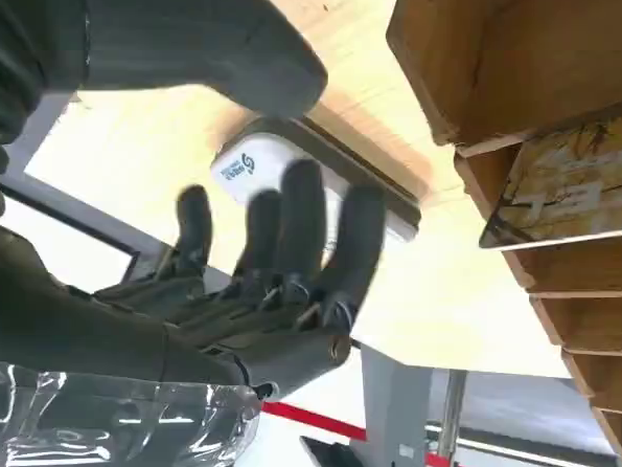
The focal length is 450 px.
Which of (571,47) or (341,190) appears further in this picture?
(341,190)

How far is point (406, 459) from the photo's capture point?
141.2 centimetres

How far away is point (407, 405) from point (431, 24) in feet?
4.977

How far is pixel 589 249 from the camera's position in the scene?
12.9 centimetres

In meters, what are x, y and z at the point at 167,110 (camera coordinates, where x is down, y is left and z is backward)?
(-0.076, 0.089, -0.280)

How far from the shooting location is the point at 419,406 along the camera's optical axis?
149.8 cm

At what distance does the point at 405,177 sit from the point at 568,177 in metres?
0.196

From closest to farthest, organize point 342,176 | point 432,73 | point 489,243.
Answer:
point 489,243
point 432,73
point 342,176

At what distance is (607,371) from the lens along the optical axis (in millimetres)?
151

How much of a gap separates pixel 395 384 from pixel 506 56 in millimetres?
1474

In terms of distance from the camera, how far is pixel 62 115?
32.8cm

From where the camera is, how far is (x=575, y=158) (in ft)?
0.287

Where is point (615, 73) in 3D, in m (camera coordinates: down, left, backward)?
(-0.033, -0.063, -0.093)

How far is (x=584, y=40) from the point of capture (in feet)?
0.343

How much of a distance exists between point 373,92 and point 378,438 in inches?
55.28

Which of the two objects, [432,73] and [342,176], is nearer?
[432,73]

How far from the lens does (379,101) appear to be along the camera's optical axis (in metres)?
0.225

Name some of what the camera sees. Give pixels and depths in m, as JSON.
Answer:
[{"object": "brown corrugated-cardboard divider tray", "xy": [537, 57], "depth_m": 0.113}, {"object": "rounded grey-and-white plastic sensor", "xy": [234, 172], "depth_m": 0.270}]
